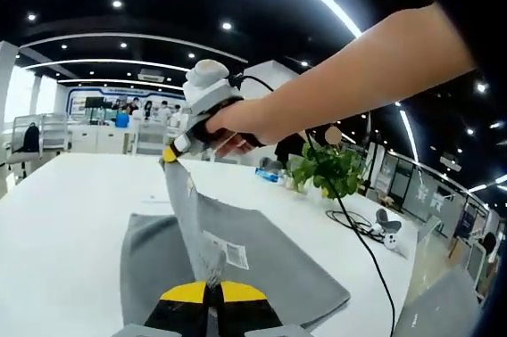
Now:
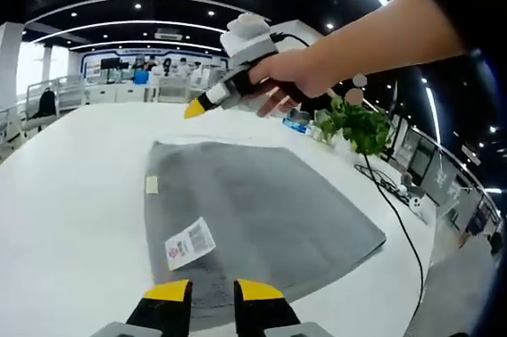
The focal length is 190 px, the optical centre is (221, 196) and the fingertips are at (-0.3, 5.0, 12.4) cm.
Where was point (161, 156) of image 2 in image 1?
[137, 230]
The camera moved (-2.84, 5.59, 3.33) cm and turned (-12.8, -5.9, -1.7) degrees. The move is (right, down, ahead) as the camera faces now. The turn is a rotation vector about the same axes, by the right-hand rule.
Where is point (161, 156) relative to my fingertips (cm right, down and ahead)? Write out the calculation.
Match in image 1: (137, 230)
Lens distortion: too large to triangulate
Depth ≈ 33.7 cm
Right of the camera ≈ -11.2 cm
Down from the camera ≈ -7.4 cm
From the fingertips = (right, down, depth) − fingertips = (-11.2, -7.4, 33.7) − (-0.3, 5.0, 12.4) = (-10.9, -12.4, 21.3) cm
Between the fingers? no
